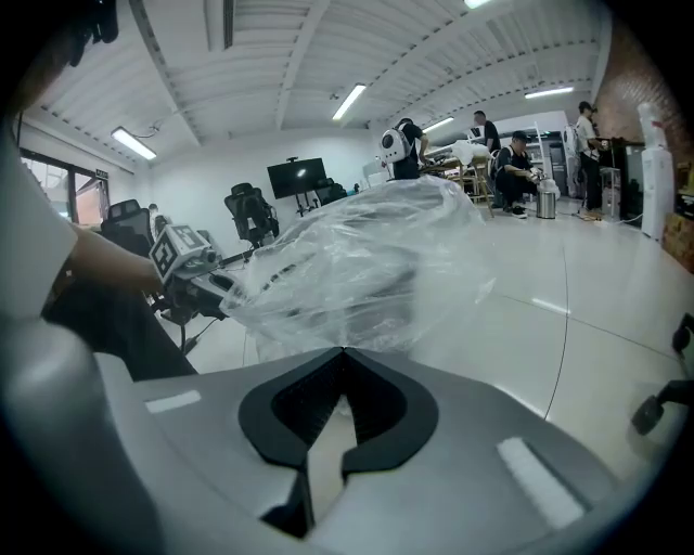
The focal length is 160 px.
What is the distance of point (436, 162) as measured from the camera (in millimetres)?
1665

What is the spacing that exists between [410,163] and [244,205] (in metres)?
2.390

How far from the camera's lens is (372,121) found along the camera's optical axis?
12.578 ft

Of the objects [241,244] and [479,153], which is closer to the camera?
[479,153]

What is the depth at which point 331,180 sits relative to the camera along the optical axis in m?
3.222

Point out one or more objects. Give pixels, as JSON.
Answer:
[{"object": "bag", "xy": [369, 272]}]

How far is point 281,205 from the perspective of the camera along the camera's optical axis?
3.486m

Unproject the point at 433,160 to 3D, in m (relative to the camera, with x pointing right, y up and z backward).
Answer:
(1.149, 1.467, -1.772)

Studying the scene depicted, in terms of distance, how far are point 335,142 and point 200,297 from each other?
492.8 centimetres

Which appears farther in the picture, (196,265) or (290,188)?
(290,188)

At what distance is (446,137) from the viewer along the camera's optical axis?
14.435 feet

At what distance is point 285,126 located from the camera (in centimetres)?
305.2

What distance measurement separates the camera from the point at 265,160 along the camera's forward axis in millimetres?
3100

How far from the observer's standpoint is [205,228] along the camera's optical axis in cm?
285.2

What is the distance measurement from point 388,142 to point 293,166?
84.65 inches

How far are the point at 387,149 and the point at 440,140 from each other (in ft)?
17.036

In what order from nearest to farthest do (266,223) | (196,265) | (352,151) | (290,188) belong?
(196,265), (266,223), (290,188), (352,151)

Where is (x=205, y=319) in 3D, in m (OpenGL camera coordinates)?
(-0.844, -0.285, -0.785)
